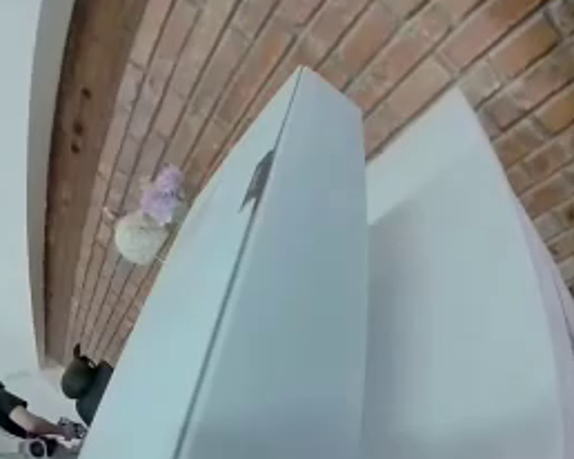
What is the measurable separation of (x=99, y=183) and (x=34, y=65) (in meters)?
0.417

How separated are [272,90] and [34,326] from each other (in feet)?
6.052

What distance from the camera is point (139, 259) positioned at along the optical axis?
80.1 centimetres

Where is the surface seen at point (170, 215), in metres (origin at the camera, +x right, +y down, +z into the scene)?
(-0.243, -0.038, 0.693)

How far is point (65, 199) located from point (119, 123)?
433 mm

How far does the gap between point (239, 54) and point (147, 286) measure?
87.2 centimetres

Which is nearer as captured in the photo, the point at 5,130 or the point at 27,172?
the point at 5,130

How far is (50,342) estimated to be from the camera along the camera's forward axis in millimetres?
2014

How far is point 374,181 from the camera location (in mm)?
612

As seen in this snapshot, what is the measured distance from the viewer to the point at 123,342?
1543 millimetres

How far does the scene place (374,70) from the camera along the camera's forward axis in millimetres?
610

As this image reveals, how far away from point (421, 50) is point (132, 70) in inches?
23.21

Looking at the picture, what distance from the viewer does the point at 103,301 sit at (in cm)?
137.2

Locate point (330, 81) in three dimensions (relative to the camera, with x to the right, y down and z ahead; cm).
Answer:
(8.4, -27.3, 64.4)

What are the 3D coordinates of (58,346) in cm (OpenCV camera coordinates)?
(-166.9, 78.7, 198.1)

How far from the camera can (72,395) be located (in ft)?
4.093

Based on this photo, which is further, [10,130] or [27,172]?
[27,172]

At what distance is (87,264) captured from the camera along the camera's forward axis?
4.044 ft

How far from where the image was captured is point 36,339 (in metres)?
1.701

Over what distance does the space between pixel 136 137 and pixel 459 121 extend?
2.350 feet
